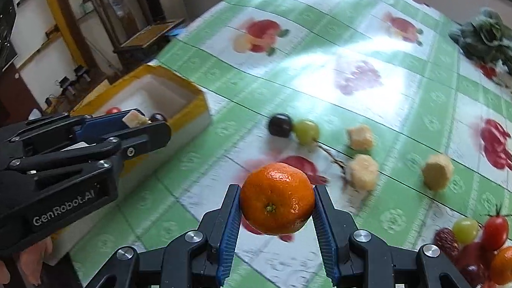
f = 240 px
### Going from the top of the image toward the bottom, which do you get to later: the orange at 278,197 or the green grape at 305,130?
The orange.

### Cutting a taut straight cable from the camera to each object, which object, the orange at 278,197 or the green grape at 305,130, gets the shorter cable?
The orange.

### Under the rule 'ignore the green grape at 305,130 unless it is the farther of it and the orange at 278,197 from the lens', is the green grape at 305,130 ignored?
No.

